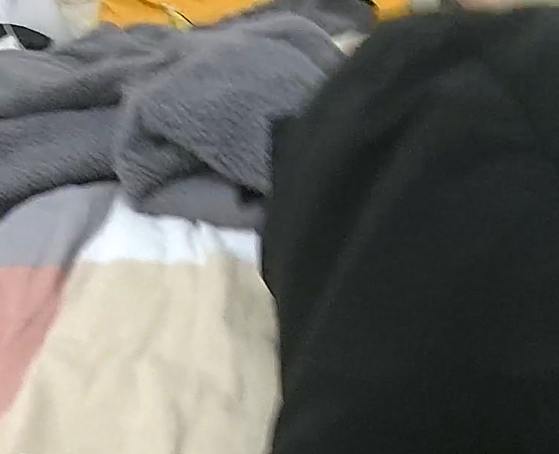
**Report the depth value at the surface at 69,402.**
18.5 centimetres

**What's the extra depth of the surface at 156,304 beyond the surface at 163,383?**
4.6 centimetres

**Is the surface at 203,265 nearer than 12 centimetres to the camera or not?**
Nope

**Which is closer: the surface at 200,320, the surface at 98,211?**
The surface at 200,320

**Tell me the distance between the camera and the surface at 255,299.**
23.4 centimetres

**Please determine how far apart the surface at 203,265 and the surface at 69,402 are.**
10.7 centimetres

